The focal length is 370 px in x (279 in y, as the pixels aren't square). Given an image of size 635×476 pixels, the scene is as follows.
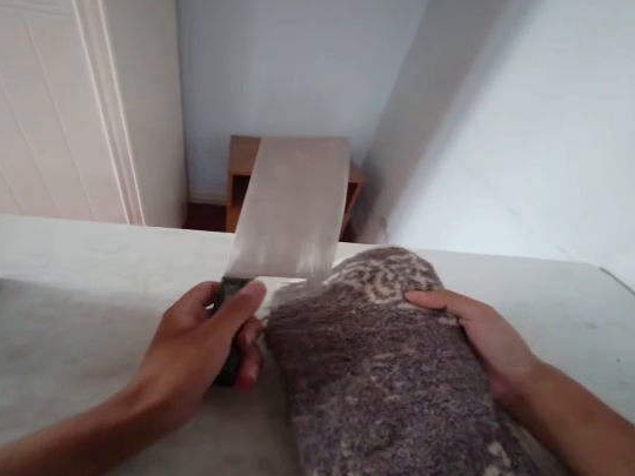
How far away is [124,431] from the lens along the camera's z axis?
202 mm

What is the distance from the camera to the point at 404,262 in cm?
32.2

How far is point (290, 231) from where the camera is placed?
0.965ft

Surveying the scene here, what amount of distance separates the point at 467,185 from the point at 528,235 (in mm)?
224

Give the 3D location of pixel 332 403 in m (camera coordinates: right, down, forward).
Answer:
(0.009, 0.137, 0.230)

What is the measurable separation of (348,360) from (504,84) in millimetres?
801

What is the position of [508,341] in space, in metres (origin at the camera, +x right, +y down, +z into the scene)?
(0.137, 0.099, 0.268)

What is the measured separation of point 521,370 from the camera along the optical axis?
0.858 feet

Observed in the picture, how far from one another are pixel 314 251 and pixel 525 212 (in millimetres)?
572

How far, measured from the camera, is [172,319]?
0.245m

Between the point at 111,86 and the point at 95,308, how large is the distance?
65.9 cm

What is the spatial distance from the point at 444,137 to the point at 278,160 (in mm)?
788

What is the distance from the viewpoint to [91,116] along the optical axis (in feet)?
2.480

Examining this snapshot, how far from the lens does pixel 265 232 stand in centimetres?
29.7

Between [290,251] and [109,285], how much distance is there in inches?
7.72

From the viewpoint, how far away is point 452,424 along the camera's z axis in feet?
0.719

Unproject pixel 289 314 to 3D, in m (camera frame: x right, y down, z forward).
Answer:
(-0.022, 0.080, 0.292)

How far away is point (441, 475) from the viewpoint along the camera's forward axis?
201mm
